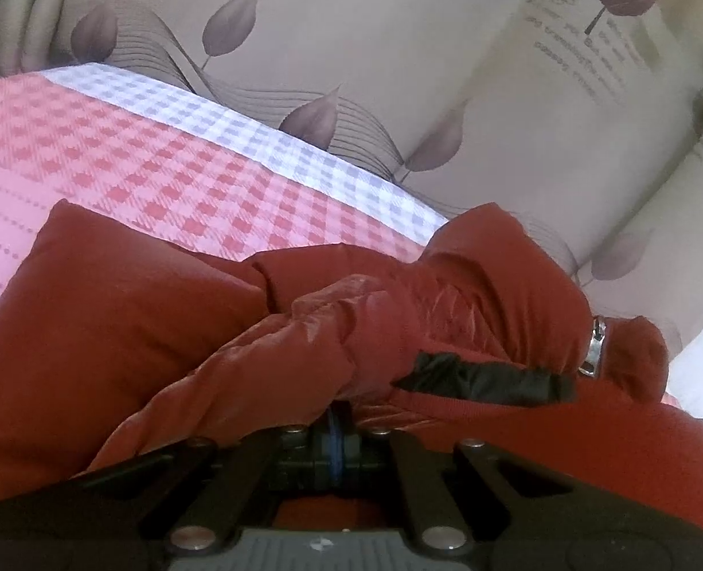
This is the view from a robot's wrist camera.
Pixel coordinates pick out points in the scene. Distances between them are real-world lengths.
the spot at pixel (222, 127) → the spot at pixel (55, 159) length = 19.2 cm.
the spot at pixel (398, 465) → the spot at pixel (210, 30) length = 48.1 cm.
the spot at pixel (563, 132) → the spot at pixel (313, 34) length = 27.3 cm.
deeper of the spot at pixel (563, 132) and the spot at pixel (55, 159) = The spot at pixel (563, 132).
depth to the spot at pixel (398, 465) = 8.4 cm.
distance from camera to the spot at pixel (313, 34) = 39.4 cm.
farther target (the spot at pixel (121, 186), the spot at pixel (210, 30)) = The spot at pixel (210, 30).
